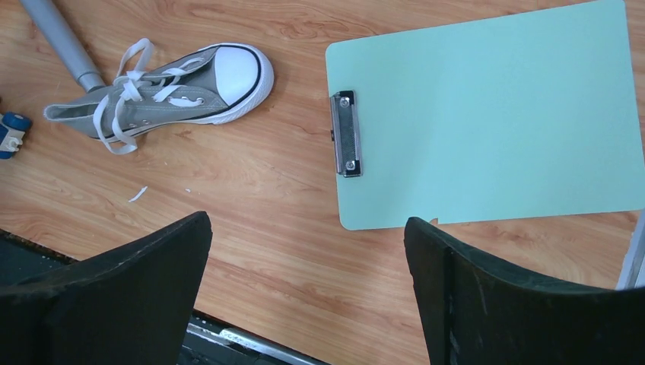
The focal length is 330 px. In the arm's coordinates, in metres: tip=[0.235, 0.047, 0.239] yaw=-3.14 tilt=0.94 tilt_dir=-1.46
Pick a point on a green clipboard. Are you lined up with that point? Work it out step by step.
Green clipboard: at (496, 123)
Where the gripper would land, going straight down: (344, 206)
Gap right in the picture ≈ 0.164 m
Gap up in the picture ≈ 0.089 m
Picture right, in the arm's axes = (cos(yaw), sin(yaw)) = (cos(-3.14), sin(-3.14)) = (-1.000, -0.002)
Picture up, in the arm's axes = (-sin(yaw), cos(yaw)) = (0.002, -1.000)
Move = gap right × picture right + gap up × picture up = 0.164 × (-1.000, -0.002) + 0.089 × (0.002, -1.000) = (-0.164, -0.089) m
Goal = tip + move = (0.235, 0.047) + (-0.164, -0.089) = (0.071, -0.042) m
Distance to move = √((-0.164)² + (-0.089)²) = 0.187 m
Lined up (within 0.02 m)? 0.187 ≥ 0.02, so no
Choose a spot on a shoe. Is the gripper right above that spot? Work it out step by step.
Shoe: at (209, 87)
Where the gripper would land, going straight down: (344, 206)
Gap right in the picture ≈ -0.144 m
Gap up in the picture ≈ 0.131 m
Picture right, in the arm's axes = (cos(yaw), sin(yaw)) = (cos(-3.14), sin(-3.14)) = (-1.000, -0.002)
Picture up, in the arm's axes = (-sin(yaw), cos(yaw)) = (0.002, -1.000)
Move = gap right × picture right + gap up × picture up = -0.144 × (-1.000, -0.002) + 0.131 × (0.002, -1.000) = (0.144, -0.131) m
Goal = tip + move = (0.235, 0.047) + (0.144, -0.131) = (0.379, -0.084) m
Distance to move = √(0.144² + (-0.131)²) = 0.195 m
Lined up (within 0.02 m)? 0.195 ≥ 0.02, so no
